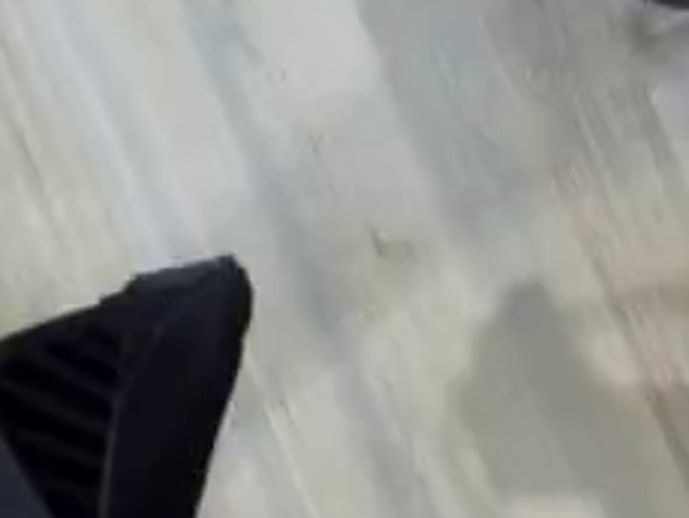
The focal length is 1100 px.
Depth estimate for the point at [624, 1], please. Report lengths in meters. 0.397 m, roughly.
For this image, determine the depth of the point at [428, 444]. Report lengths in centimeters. 43.4 cm from the camera.
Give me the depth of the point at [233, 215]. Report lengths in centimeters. Estimated at 45.7 cm.
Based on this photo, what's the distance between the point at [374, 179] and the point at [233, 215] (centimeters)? The distance is about 6.2 cm.
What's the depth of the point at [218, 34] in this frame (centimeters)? Around 45.4 cm.
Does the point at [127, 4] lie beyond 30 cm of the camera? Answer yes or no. Yes.
